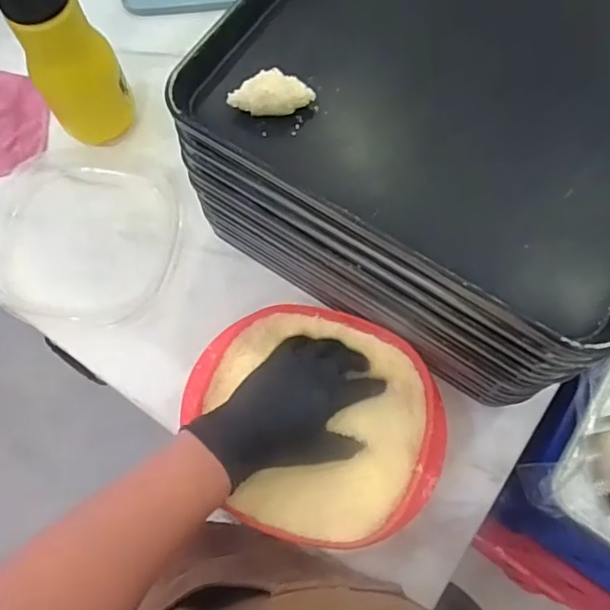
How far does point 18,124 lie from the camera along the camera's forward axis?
714 millimetres

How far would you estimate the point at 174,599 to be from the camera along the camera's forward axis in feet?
1.69

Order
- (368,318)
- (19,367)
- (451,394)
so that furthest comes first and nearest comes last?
(19,367), (451,394), (368,318)

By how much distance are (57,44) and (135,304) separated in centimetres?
28.6

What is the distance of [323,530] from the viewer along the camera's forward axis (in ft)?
1.56

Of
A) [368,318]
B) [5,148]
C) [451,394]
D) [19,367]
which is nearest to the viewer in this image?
[368,318]

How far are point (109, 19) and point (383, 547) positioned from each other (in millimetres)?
780

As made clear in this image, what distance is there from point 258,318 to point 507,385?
24.2 cm

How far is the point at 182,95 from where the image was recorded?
1.470 feet

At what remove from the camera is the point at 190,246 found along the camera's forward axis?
657 mm

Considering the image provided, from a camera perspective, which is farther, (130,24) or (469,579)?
(469,579)

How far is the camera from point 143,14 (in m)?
0.81

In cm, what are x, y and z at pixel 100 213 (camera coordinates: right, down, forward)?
(-24.8, -11.1, 66.1)

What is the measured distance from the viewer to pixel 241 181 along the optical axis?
1.513 feet

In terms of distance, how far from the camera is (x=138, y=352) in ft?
2.01

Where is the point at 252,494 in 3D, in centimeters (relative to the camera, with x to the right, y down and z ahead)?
(-4.7, 17.0, 49.0)

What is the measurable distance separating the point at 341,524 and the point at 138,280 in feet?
1.16

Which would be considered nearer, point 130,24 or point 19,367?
point 130,24

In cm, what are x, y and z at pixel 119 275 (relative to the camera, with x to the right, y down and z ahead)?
(-21.7, -3.4, 63.6)

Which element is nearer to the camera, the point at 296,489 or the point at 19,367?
the point at 296,489

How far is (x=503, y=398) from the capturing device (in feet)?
1.68

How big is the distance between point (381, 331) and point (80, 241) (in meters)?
0.38

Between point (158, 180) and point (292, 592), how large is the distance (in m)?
0.49
